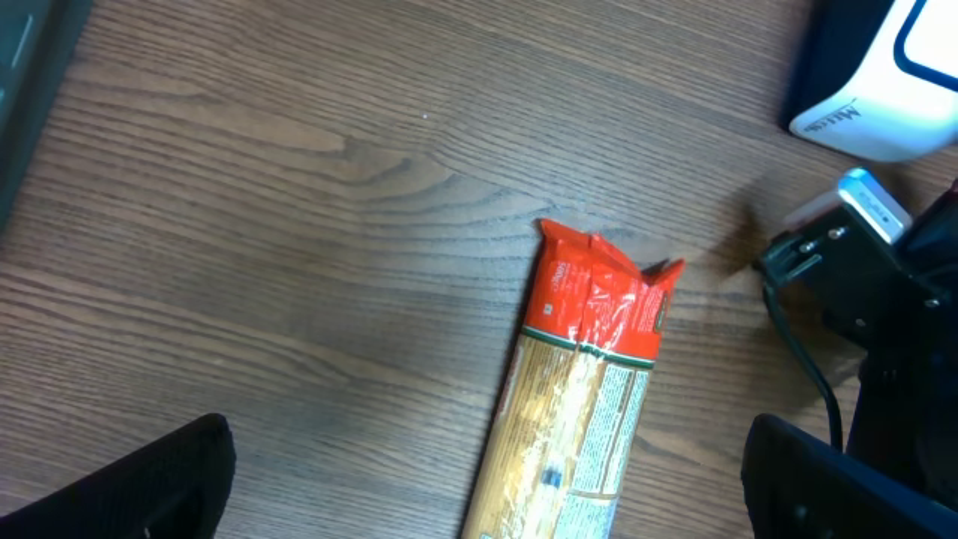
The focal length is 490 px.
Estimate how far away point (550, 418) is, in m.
0.274
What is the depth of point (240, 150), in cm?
28.1
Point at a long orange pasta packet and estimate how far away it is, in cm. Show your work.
Pixel: (577, 404)
Edges: (507, 379), (639, 412)
Size in pixels = sqrt((639 - 507)^2 + (412 - 379)^2) = 136 px
Physical size ≈ 7.9 cm
Depth = focal length * physical size / size in pixels = 490 * 7.9 / 136 = 28.5 cm
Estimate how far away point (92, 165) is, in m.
0.271
